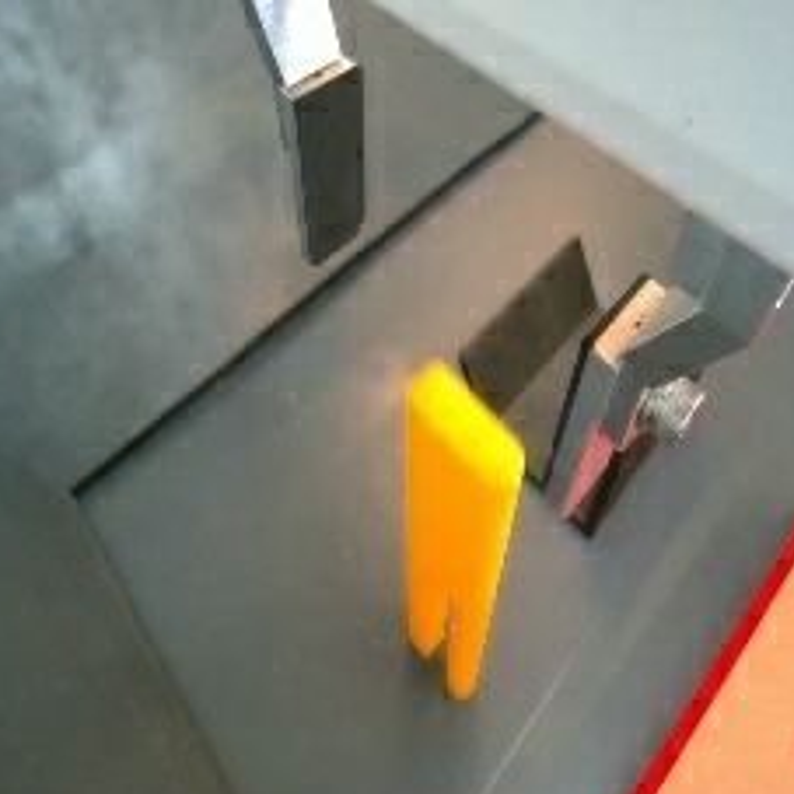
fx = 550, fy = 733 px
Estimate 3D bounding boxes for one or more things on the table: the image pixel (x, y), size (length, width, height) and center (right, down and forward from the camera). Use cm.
yellow plastic block: [463, 466]; [4.1, 1.7, 15.2]; [2.2, 6.1, 21.7] cm

